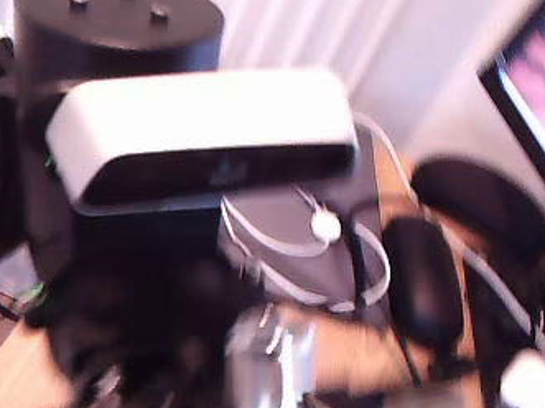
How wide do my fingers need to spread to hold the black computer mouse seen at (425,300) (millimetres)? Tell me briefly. Somewhere near 64 mm.
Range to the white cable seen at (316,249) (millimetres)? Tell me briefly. The white cable seen at (316,249) sits about 744 mm away.
